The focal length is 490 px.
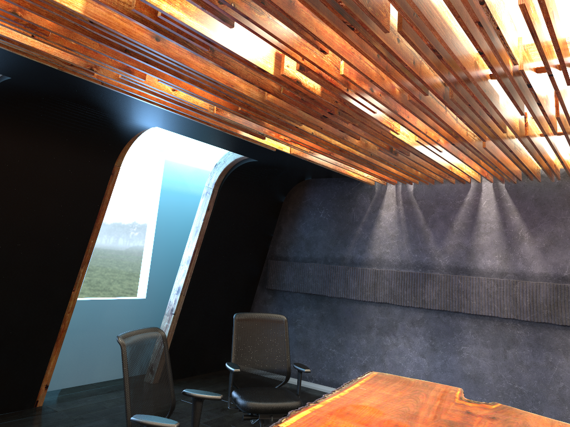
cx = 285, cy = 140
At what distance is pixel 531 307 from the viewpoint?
5.69m

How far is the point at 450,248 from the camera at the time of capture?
6.39 meters

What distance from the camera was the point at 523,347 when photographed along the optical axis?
18.6ft

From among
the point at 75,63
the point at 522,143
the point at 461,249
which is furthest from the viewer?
the point at 461,249

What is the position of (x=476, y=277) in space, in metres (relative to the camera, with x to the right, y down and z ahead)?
(2.40, 1.72, 6.10)

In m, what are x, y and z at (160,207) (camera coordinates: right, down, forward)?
(-1.92, 1.04, 7.52)

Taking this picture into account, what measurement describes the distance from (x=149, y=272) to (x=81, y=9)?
18.1 ft

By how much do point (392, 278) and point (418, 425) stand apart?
370 centimetres

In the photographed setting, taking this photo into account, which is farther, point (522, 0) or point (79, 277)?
point (79, 277)

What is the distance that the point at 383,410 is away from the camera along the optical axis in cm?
334

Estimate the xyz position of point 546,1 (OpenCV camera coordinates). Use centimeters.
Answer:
(115, -61, 214)

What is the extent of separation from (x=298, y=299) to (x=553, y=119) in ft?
16.1

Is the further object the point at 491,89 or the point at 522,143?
the point at 522,143

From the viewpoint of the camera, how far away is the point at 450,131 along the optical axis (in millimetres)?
4142

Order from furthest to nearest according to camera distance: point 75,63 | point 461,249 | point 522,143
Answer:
point 461,249 → point 522,143 → point 75,63

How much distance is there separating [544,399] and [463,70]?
4.57 meters

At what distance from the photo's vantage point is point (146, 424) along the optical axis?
2.77 metres

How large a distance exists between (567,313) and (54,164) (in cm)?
578

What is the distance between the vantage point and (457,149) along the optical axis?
4.63 m

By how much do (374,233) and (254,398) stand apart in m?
3.35

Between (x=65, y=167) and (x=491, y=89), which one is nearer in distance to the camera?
(x=491, y=89)

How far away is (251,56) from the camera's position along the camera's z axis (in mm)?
2974

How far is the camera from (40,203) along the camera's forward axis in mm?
4914
